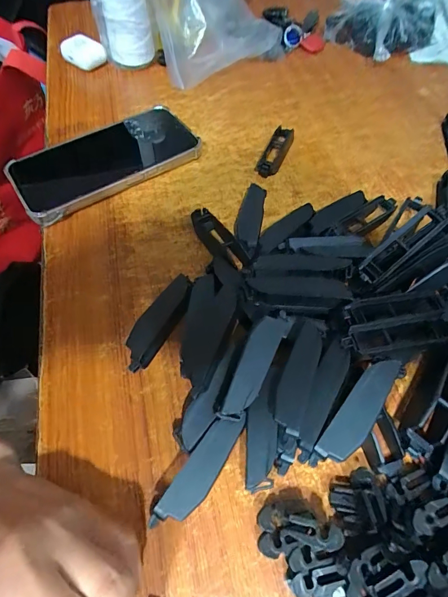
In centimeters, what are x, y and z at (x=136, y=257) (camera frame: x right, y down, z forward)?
(-7.0, -3.3, 27.6)

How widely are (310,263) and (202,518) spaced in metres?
0.17

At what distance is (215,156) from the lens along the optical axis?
341 millimetres

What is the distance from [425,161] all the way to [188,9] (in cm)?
34.5

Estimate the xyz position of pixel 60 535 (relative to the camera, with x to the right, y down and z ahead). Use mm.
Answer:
(-68, 99, 143)

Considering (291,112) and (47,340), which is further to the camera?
(291,112)

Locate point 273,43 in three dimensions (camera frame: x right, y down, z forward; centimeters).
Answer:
(6.4, -33.0, 44.2)

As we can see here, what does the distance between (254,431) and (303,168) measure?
0.843 feet

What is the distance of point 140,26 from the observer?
39.4 centimetres

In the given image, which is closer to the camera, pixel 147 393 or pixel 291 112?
pixel 147 393

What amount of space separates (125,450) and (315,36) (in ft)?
1.83

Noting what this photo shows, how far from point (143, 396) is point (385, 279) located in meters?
0.18

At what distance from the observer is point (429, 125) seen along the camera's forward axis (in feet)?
1.24

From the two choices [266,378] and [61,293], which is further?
[61,293]

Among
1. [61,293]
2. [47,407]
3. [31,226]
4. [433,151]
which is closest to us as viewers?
[47,407]

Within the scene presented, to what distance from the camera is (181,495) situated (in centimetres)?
17.6

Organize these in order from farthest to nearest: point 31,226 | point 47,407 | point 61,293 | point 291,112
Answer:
1. point 31,226
2. point 291,112
3. point 61,293
4. point 47,407

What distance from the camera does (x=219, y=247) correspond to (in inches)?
10.58

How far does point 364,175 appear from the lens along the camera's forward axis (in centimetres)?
33.1

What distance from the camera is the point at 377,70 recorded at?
443 mm

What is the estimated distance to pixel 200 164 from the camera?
333 millimetres

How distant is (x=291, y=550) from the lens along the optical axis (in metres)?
0.17

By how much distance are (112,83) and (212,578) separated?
485mm
